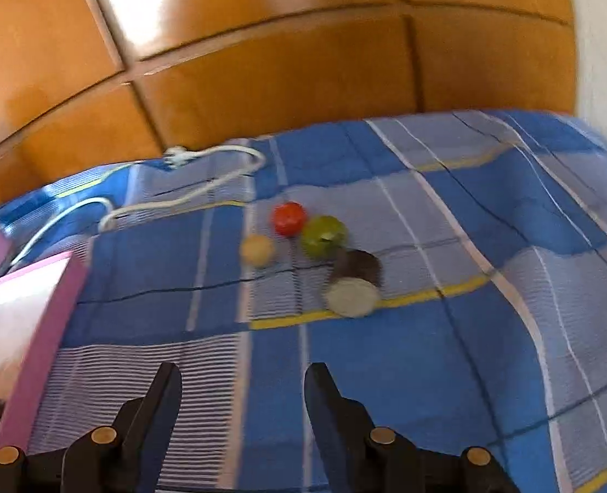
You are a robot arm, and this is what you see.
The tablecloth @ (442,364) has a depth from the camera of 16.7 cm.
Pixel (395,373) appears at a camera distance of 16.9 cm.
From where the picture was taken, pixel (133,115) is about 41.7 cm away.
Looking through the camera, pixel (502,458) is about 10.8 cm away.
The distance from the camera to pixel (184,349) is 20.4 cm.
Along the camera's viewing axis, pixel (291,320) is 21.2 cm out.
